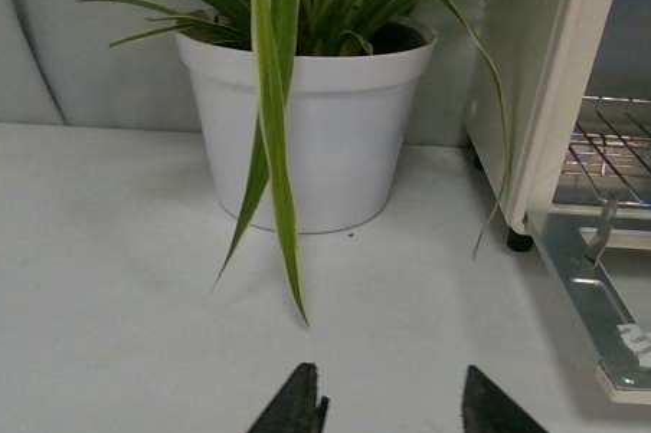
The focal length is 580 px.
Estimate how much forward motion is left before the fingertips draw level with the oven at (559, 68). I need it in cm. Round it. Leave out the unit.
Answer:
25
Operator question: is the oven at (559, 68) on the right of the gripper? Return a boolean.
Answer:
True
